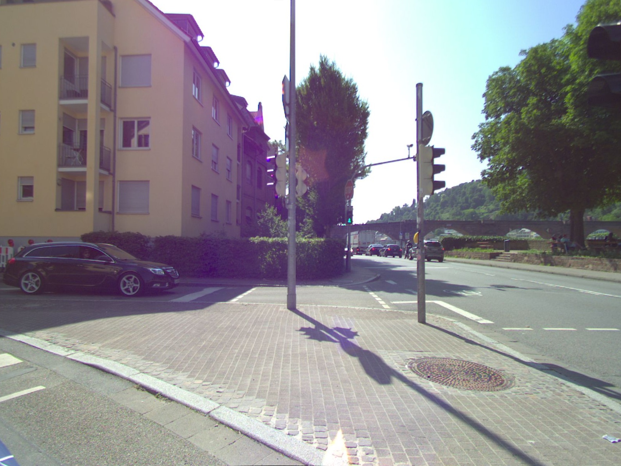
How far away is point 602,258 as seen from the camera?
21.3 meters

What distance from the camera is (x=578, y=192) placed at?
95.8 feet

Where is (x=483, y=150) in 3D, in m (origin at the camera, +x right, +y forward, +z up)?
(13.88, 32.35, 6.47)

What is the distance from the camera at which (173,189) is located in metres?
16.6

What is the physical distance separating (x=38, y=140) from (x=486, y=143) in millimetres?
30817

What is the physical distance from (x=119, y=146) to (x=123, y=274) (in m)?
8.91

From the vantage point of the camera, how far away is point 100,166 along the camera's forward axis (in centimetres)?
1619

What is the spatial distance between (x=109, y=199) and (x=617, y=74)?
58.7 ft

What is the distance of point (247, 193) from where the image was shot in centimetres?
2999

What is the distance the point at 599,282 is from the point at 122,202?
19737mm

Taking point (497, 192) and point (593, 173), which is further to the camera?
point (497, 192)

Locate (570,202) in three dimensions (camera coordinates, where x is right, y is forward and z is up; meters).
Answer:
(18.15, 28.63, 2.12)

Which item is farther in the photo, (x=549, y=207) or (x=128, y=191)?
(x=549, y=207)

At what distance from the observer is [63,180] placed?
16.1m

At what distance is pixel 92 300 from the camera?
367 inches

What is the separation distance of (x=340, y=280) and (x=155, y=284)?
24.4 ft

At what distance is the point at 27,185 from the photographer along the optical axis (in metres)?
15.5

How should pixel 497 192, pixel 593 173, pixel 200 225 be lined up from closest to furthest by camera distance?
pixel 200 225 → pixel 593 173 → pixel 497 192

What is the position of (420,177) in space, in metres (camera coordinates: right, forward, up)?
(1.91, 6.94, 0.95)

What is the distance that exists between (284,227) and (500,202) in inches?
928

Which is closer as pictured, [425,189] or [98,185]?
[425,189]

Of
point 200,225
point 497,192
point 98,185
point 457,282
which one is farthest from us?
point 497,192

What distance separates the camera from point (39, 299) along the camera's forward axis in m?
8.98
